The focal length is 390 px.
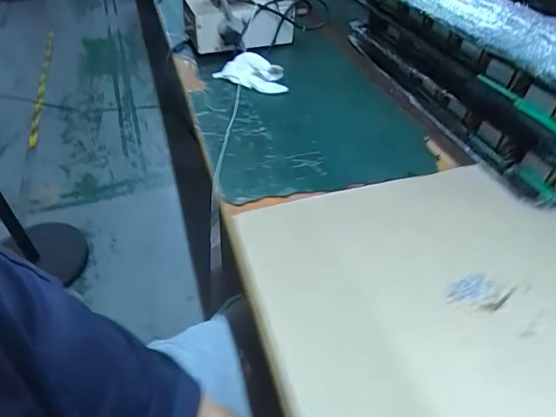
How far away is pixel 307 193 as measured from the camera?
446 millimetres

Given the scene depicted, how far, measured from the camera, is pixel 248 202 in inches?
17.06

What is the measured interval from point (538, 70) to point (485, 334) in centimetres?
28.3

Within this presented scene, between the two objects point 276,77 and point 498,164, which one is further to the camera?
point 276,77

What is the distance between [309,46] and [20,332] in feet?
2.001

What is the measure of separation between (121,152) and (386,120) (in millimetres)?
1341

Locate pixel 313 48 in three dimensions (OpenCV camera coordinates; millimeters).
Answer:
(57, -267, 660)

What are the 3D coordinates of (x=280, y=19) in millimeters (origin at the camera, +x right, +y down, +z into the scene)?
(4, -313, 652)

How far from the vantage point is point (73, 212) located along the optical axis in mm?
1433

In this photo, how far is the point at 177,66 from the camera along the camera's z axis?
0.668 meters

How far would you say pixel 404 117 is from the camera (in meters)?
0.556

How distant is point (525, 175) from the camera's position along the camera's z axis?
47.7 centimetres

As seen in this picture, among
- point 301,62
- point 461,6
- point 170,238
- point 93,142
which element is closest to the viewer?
point 461,6

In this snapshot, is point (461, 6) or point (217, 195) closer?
point (217, 195)

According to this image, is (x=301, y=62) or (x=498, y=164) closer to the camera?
(x=498, y=164)

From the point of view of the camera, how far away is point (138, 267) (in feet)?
4.326

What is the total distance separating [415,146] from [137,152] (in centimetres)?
134.2

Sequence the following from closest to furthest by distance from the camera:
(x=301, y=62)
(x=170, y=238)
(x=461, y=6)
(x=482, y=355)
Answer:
(x=482, y=355)
(x=461, y=6)
(x=301, y=62)
(x=170, y=238)

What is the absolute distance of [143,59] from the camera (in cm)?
204.9

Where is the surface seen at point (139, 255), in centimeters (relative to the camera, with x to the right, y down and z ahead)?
(-49.0, 16.5, 135.0)

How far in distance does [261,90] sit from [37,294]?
1.502 ft

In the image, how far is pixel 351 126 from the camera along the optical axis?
20.58 inches

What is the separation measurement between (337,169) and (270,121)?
135mm
